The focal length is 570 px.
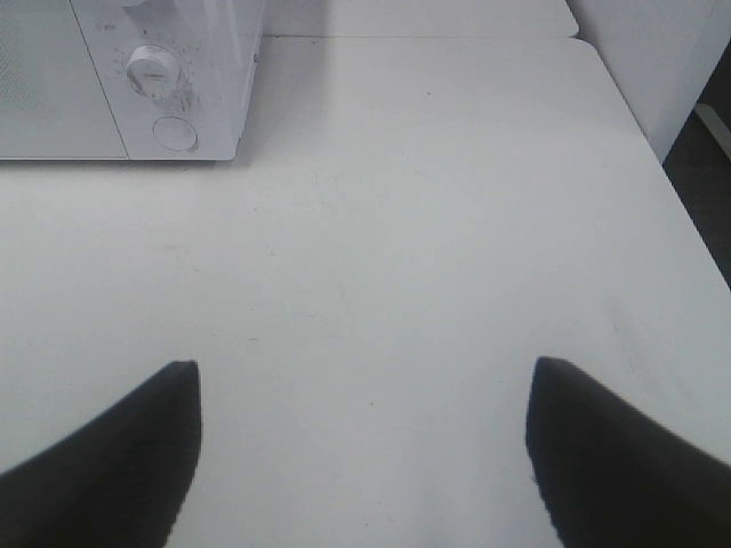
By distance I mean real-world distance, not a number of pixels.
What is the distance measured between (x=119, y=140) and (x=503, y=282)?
345 millimetres

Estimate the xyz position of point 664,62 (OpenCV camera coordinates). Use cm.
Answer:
(28.3, -18.0, 54.5)

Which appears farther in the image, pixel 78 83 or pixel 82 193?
pixel 82 193

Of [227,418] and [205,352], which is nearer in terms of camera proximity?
[227,418]

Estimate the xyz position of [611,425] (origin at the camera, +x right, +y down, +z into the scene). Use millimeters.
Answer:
(38, 27, 89)

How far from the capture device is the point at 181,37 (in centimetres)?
42.2

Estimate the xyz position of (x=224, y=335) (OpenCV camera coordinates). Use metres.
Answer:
(-0.102, 0.060, 0.414)

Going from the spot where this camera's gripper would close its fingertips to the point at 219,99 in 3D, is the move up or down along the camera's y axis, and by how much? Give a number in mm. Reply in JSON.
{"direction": "up", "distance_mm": 155}

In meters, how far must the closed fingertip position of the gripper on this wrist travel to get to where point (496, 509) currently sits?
0.261

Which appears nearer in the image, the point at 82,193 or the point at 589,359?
the point at 589,359

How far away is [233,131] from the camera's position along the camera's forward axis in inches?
19.58

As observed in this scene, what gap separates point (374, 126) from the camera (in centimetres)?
57.6

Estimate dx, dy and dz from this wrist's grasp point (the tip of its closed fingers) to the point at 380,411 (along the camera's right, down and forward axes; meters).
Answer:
(0.010, 0.074, 0.257)

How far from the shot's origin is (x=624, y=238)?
48.3cm

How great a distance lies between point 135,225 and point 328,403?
0.762ft

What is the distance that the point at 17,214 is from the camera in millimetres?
488

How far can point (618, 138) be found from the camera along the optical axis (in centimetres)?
57.1

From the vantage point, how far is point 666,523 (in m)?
0.073

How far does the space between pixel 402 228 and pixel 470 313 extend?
98 millimetres

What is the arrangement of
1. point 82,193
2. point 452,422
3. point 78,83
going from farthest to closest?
point 82,193 > point 78,83 > point 452,422

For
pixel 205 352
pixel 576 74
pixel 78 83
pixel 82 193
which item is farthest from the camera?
pixel 576 74

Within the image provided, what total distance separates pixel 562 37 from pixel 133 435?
2.386ft

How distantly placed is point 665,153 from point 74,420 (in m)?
0.580

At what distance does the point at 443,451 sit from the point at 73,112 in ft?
1.286

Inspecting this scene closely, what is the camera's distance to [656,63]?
558mm

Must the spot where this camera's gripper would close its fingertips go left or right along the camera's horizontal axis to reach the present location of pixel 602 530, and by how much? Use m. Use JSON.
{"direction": "right", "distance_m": 0.037}

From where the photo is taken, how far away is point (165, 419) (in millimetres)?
98
